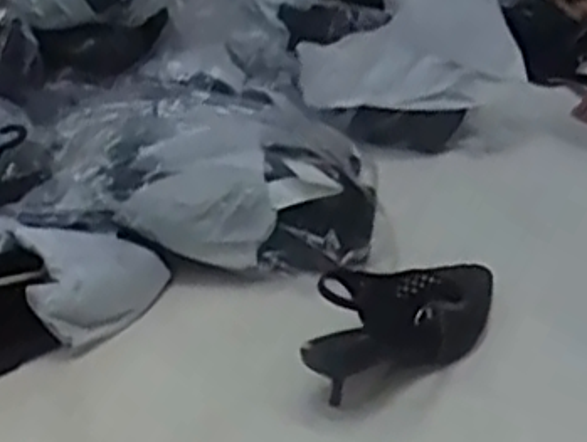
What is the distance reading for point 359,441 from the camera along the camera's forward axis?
0.803 meters

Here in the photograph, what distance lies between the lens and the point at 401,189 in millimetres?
1476

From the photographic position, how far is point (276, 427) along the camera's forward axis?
0.780 metres

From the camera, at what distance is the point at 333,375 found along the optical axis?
830mm

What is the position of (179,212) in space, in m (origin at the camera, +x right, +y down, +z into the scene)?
(-0.119, -0.009, 1.038)

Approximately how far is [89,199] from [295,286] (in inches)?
8.43

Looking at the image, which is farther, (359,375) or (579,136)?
(579,136)

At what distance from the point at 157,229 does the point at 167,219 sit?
17 millimetres

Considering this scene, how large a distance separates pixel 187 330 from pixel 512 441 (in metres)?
0.305

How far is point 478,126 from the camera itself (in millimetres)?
1426

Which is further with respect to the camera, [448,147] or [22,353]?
[448,147]

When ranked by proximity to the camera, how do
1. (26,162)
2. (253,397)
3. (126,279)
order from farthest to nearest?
(26,162)
(126,279)
(253,397)

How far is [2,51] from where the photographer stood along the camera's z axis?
127.1cm

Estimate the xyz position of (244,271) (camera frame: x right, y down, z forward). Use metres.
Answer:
(-0.048, 0.049, 0.974)

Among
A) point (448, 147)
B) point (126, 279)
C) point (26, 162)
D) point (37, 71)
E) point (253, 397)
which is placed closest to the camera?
point (253, 397)

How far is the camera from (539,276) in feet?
4.855

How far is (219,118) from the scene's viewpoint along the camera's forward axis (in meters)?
1.113

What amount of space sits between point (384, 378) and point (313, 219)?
0.720 ft

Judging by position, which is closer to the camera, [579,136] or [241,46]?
[241,46]

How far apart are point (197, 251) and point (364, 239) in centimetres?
17.0

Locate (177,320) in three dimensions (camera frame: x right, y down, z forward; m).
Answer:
(-0.109, 0.093, 0.932)

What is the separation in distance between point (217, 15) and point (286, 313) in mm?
620

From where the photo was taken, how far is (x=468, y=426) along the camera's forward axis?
82.7 cm
